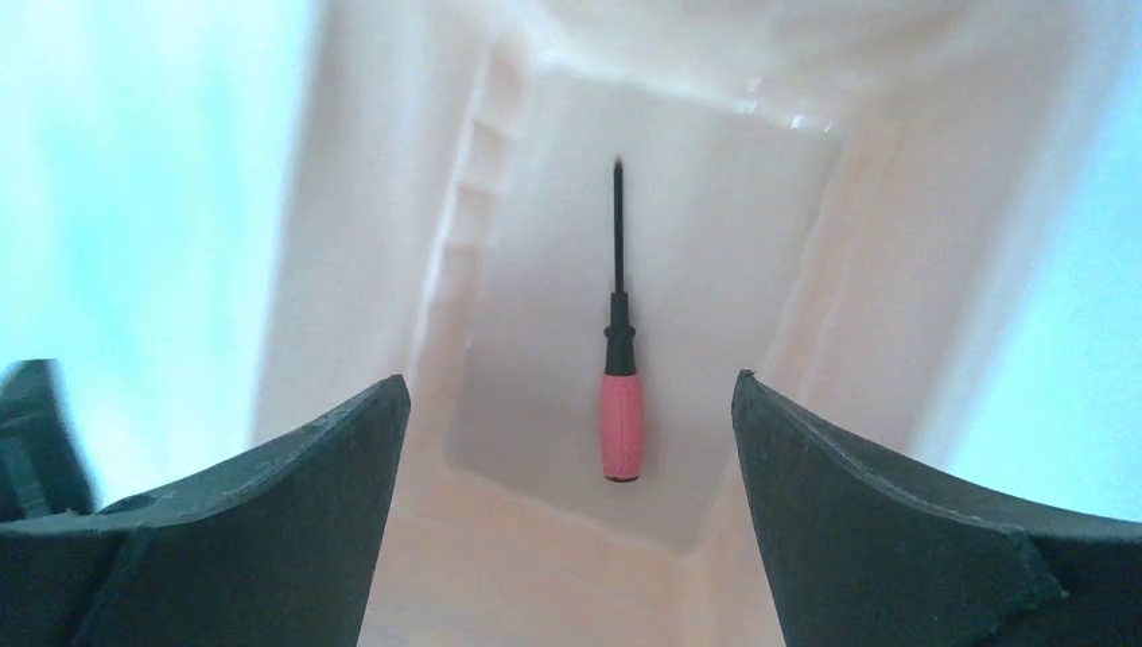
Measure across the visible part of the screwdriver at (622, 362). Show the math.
True size ≈ 16.4 cm
Edge pixels: (622, 167), (622, 481)
Apparent size = 481 - 167 = 314 px
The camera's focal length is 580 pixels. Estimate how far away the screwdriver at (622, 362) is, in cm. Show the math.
Depth = focal length · true size / apparent size = 580 · 16.4 / 314 = 30.3 cm
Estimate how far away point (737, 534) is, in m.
0.314
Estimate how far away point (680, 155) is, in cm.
28.8
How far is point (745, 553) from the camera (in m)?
0.315
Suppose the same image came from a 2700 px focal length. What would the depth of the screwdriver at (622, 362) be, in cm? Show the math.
Depth = focal length · true size / apparent size = 2700 · 16.4 / 314 = 141.0 cm
